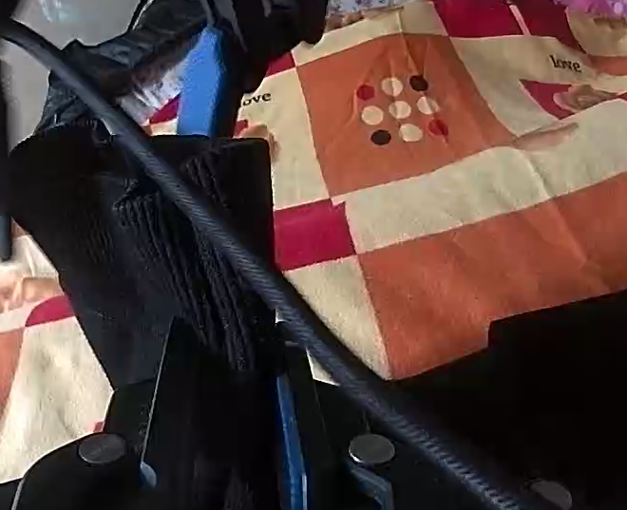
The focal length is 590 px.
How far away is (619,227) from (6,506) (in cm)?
36.0

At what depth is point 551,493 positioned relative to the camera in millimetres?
77

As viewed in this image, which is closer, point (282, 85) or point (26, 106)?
point (282, 85)

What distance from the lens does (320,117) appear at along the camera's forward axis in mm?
838

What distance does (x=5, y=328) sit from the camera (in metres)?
0.429

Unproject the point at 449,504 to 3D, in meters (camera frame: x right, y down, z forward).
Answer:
(0.019, 0.034, 0.073)

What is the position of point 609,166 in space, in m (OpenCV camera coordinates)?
(0.211, -0.057, 0.372)

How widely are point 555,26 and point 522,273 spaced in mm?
775

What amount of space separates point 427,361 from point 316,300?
8.9 cm

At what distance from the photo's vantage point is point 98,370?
1.219 ft

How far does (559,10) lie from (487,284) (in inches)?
33.10

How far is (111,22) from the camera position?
126.7 centimetres

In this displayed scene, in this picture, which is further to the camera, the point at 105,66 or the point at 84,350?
the point at 105,66

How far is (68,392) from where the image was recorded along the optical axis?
0.361 m

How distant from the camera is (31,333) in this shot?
41.4cm

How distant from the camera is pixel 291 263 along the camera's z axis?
0.399 metres

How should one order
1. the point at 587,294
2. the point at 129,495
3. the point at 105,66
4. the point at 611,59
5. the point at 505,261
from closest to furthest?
the point at 129,495 < the point at 587,294 < the point at 505,261 < the point at 611,59 < the point at 105,66

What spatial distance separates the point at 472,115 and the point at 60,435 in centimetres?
66.0

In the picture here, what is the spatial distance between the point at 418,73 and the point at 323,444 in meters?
0.838

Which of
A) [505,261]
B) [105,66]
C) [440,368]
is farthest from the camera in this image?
[105,66]

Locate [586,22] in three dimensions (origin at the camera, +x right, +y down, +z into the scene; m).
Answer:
(0.528, -0.416, 0.951)

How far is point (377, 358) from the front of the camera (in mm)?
320

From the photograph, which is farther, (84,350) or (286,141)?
(286,141)
